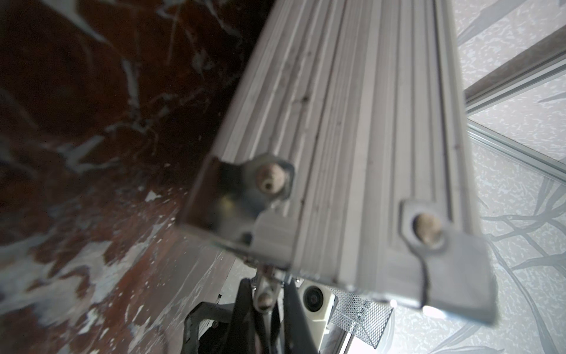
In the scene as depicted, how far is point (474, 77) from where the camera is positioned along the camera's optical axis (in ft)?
1.50

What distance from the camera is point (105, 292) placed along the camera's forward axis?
90 millimetres

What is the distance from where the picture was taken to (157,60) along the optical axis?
6.4cm

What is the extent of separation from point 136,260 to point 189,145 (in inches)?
2.47

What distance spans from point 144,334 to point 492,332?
848 mm

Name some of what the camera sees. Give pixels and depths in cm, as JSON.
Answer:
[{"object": "metal latch", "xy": [263, 296], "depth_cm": 7.5}]

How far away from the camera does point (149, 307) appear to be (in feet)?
0.47

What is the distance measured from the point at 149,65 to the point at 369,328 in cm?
63.5

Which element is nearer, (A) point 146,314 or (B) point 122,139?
(B) point 122,139

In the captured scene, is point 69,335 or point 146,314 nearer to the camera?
point 69,335

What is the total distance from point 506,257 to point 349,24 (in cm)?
83.5

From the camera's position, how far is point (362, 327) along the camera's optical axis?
502 millimetres

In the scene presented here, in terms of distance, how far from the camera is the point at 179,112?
3.32 inches

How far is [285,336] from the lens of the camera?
6.1 centimetres

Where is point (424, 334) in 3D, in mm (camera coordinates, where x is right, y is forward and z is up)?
(398, 553, -415)

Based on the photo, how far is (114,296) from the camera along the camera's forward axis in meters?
0.10

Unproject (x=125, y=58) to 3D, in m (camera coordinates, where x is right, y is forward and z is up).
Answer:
(-0.043, 0.055, 0.031)

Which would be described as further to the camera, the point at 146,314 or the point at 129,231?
the point at 146,314
